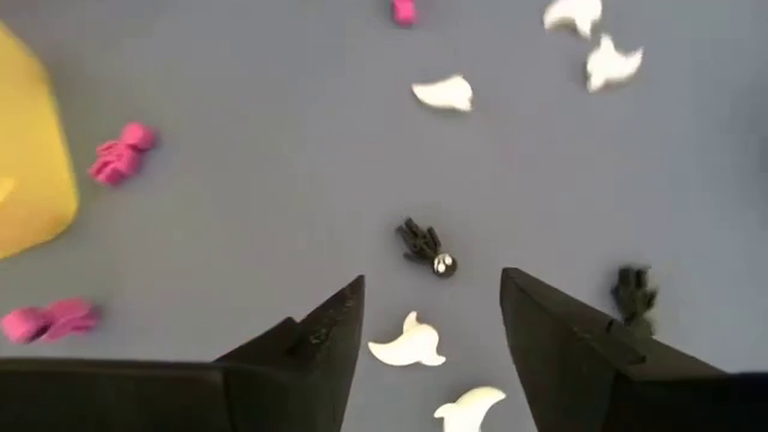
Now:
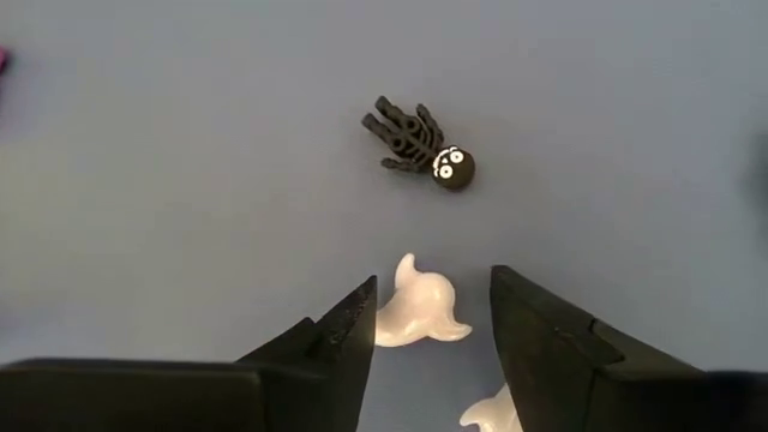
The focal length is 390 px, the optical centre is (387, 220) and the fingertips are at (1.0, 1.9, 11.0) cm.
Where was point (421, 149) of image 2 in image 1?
[429, 252]
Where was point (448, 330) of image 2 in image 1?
[431, 359]
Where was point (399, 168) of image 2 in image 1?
[413, 261]
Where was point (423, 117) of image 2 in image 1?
[431, 234]
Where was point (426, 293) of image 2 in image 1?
[421, 336]
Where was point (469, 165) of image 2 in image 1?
[454, 265]
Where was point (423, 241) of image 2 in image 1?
[422, 305]
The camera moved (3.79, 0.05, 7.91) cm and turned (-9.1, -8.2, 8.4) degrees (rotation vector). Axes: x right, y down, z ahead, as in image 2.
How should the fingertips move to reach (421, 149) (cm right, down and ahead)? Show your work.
In image 1: (429, 252)
Lens distortion: small
With the camera's turn undone = (429, 252) rotated by (9.1, 8.2, -8.4) degrees = (487, 179)
Parallax in x = 487 - 421 = 66 px
Pixels from centre = 487 - 387 = 100 px
Depth = (focal length * move right - pixels from centre * move ahead) / parallax = (390 * 3.79 - 100 * 7.91) / 66 = (1478.1 - 791) / 66 = 687.1 / 66 = 10.4 cm
Right of the camera = (x - centre x) * depth / focal length = (421 - 387) * 10.4 / 390 = 0.9 cm
Down from the camera = (y - centre y) * depth / focal length = (149 - 220) * 10.4 / 390 = -1.9 cm
Offset = (right, down, depth) - fingertips = (0.9, -1.9, 10.4) - (1.0, 1.9, 11.0) = (-0.1, -3.8, -0.6) cm
Would closing now pinch that exact spot? no
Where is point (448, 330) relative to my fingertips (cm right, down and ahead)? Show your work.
In image 1: (431, 359)
Lens distortion: small
With the camera's turn undone = (431, 359) rotated by (9.1, 8.2, -8.4) degrees = (501, 284)
Parallax in x = 501 - 448 = 53 px
Pixels from centre = 501 - 387 = 114 px
Depth = (focal length * move right - pixels from centre * move ahead) / parallax = (390 * 3.79 - 114 * 7.91) / 53 = (1478.1 - 901.74) / 53 = 576.36 / 53 = 10.9 cm
Right of the camera = (x - centre x) * depth / focal length = (448 - 387) * 10.9 / 390 = 1.7 cm
Down from the camera = (y - centre y) * depth / focal length = (330 - 220) * 10.9 / 390 = 3.1 cm
Offset = (right, down, depth) - fingertips = (1.7, 3.1, 10.9) - (1.0, 1.9, 11.0) = (0.7, 1.2, -0.1) cm
Would closing now pinch that exact spot? maybe
